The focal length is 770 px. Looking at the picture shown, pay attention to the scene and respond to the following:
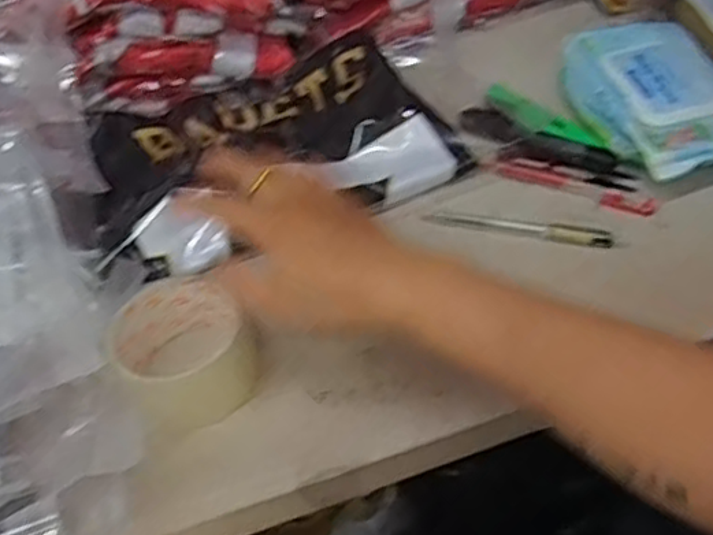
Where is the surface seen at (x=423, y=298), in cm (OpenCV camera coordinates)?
(3.3, 1.6, 38.5)

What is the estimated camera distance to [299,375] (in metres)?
0.484

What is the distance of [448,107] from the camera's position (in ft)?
2.279

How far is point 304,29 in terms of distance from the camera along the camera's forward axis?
0.681m

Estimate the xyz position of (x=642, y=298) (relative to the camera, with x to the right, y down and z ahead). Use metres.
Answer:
(0.184, 0.020, 0.499)

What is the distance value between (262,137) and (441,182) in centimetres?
14.5

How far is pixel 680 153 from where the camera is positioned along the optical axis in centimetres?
53.4

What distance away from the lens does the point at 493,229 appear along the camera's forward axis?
54.0 centimetres

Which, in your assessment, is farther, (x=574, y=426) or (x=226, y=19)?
(x=226, y=19)

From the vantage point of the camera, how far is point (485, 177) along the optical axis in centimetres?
57.8

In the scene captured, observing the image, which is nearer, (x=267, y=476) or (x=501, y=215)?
(x=267, y=476)

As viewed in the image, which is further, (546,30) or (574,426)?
(546,30)

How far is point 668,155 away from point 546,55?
0.748ft

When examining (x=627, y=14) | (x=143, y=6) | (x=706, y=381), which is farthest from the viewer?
(x=627, y=14)

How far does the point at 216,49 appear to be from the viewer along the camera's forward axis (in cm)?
67.2

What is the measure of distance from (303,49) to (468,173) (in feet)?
0.712

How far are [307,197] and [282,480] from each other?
160 mm

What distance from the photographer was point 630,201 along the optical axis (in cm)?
53.9

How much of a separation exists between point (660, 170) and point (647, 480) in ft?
0.814

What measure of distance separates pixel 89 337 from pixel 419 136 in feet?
0.926

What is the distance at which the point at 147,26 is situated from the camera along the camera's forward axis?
0.640 metres

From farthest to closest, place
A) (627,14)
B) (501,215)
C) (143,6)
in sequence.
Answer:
(627,14) > (143,6) > (501,215)

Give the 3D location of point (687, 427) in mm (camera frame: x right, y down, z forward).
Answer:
(147, 71, 345)
